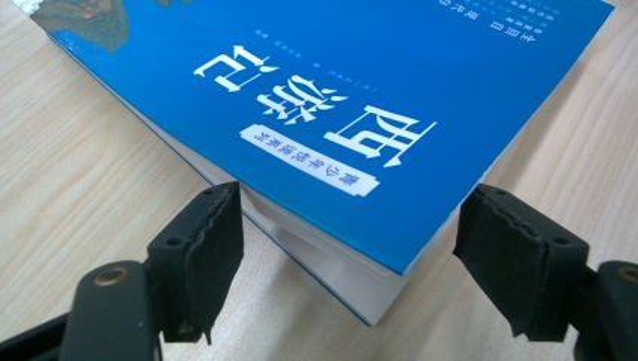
Relative to the camera, the spot at (x=509, y=173) sits at a depth of fifteen centimetres.
Between the spot at (x=586, y=56) and the spot at (x=313, y=280), the object deeper in the scene is the spot at (x=586, y=56).
The depth of the spot at (x=560, y=253) is six centimetres.
The direct distance between the spot at (x=313, y=280) and the spot at (x=112, y=27) works out to sixteen centimetres.
By my estimate, the spot at (x=235, y=312) is fourteen centimetres from the camera.
The Euclidean distance from the spot at (x=235, y=312) to the spot at (x=509, y=173) measures fourteen centimetres.
Along the camera's viewing axis, the spot at (x=112, y=27) is sixteen centimetres out.
Looking through the camera, the spot at (x=100, y=200) is about sixteen centimetres away.
